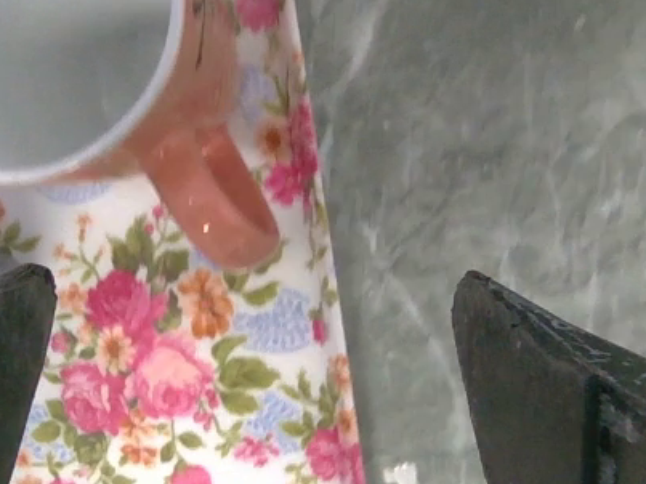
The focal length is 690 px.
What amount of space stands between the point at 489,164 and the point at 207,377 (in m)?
0.126

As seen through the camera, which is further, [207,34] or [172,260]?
[172,260]

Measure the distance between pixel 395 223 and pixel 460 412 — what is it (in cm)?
6.9

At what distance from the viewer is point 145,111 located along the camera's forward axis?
0.484 ft

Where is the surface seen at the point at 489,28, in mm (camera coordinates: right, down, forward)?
(58, -74, 240)

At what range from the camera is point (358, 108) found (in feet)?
0.811

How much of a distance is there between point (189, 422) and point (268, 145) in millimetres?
106

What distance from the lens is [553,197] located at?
239 mm

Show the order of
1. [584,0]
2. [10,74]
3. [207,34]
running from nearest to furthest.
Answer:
[207,34] → [10,74] → [584,0]

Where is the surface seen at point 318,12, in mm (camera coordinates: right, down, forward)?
(-2, -84, 248)

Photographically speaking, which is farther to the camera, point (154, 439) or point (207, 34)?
point (154, 439)

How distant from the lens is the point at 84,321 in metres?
0.261

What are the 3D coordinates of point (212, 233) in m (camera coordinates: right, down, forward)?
(-0.028, -0.002, 0.173)

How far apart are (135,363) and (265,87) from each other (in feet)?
0.372

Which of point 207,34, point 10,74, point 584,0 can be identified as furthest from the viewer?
point 584,0

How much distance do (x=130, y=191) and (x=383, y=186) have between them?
94mm

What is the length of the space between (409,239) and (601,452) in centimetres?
16.5

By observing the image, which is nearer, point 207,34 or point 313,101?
point 207,34

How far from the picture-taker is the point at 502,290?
126 mm

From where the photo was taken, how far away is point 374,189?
248 millimetres

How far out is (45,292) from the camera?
144 millimetres

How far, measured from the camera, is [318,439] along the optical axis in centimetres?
25.1

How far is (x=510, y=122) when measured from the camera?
0.788 feet
